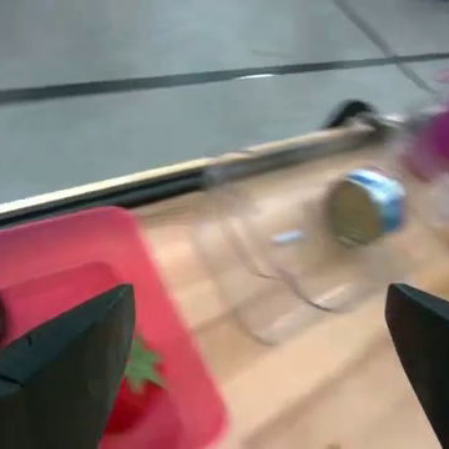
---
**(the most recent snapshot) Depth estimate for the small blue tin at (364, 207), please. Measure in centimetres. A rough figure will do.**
42

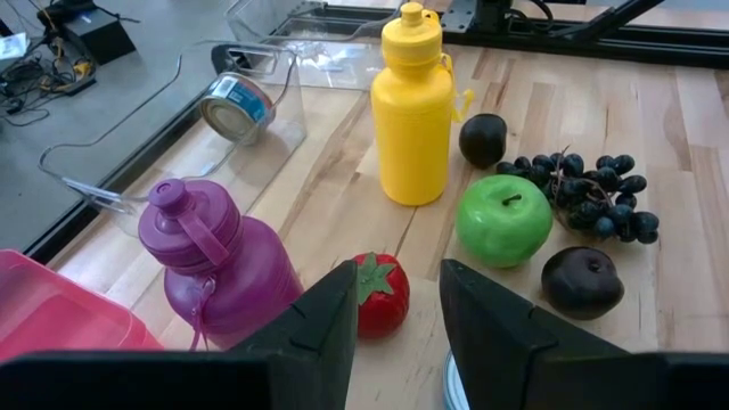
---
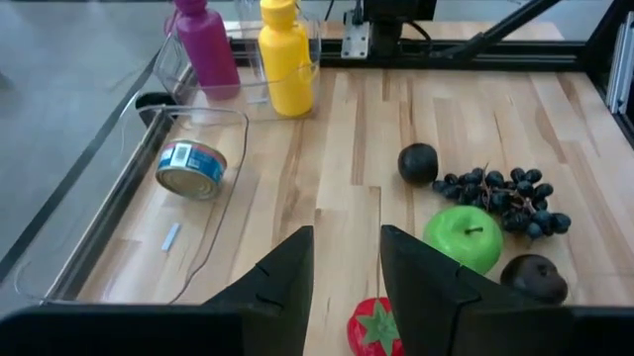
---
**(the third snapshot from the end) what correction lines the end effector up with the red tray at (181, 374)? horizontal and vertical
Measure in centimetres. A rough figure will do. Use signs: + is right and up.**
-4, -14

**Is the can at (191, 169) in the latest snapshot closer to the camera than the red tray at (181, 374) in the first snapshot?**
No.

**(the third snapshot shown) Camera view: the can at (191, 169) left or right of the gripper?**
left

